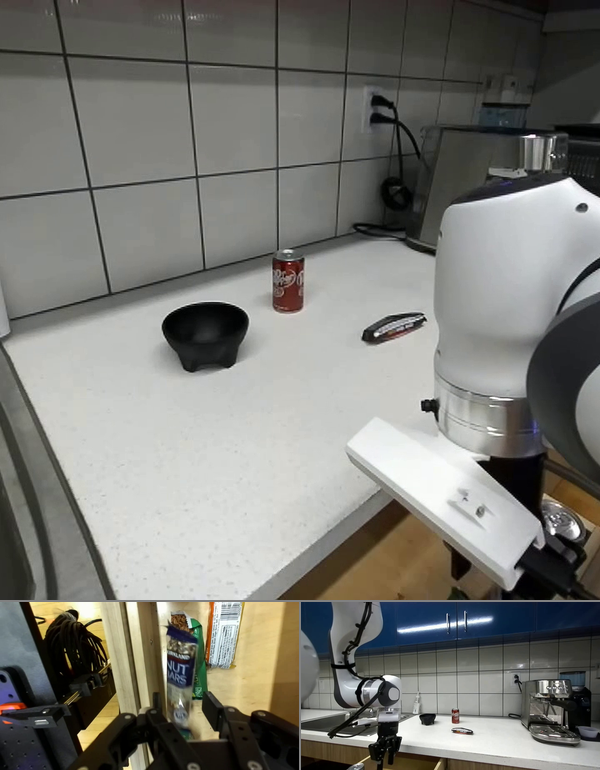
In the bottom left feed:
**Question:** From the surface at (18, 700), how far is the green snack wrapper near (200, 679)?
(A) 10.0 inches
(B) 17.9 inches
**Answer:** A

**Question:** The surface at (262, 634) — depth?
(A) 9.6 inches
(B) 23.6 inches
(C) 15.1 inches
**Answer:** A

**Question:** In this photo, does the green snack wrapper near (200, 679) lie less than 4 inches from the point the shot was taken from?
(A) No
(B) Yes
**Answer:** A

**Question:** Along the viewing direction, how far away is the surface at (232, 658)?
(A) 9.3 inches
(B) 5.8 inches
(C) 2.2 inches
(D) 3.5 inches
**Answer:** A

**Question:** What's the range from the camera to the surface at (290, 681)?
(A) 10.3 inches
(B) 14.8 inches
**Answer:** A

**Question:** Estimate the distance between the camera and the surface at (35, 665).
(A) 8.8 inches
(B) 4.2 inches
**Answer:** A

